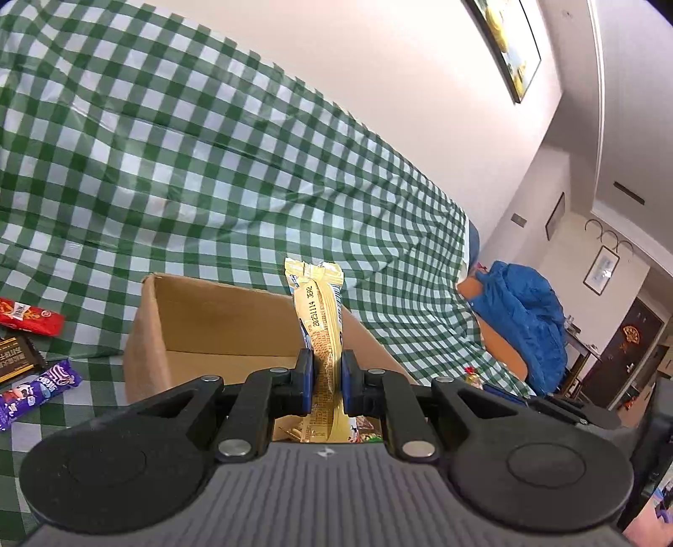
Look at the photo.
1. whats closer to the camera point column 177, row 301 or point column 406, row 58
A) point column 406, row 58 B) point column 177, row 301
B
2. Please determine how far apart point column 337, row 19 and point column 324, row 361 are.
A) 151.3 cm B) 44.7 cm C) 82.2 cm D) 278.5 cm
C
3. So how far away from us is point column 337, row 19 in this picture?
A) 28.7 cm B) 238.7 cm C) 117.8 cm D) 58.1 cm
D
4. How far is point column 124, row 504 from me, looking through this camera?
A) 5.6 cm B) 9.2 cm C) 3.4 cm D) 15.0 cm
C
